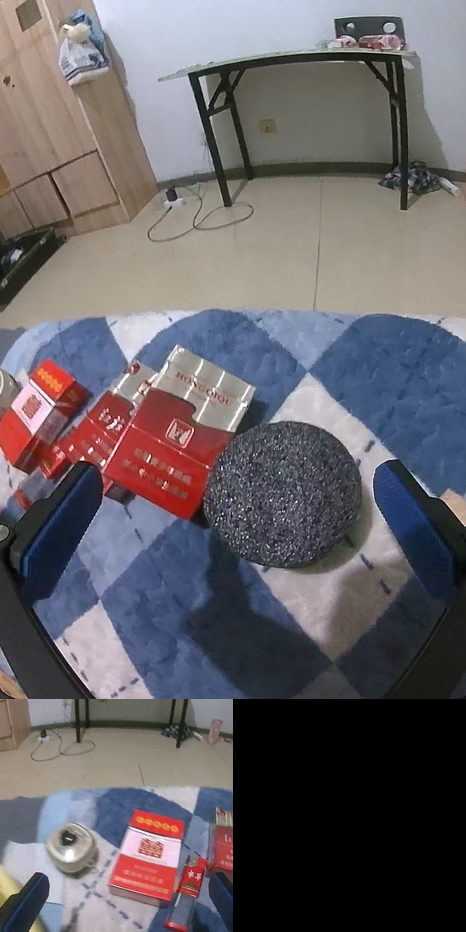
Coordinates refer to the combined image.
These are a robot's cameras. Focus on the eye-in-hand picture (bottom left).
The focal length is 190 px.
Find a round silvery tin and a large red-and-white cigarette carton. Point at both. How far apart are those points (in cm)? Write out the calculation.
Round silvery tin: at (71, 846), depth ≈ 16.1 cm
Large red-and-white cigarette carton: at (145, 855), depth ≈ 16.7 cm
Difference across the image ≈ 6.6 cm
Depth difference = 16.7 - 16.1 = 0.6 cm
Distance = sqrt(difference across the image^2 + depth difference^2) = sqrt(6.6^2 + 0.6^2) = 6.6 cm
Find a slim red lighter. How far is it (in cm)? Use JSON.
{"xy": [187, 889], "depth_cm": 15.9}
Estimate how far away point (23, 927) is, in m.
0.067
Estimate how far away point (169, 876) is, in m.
0.154
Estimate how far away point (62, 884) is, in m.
0.167
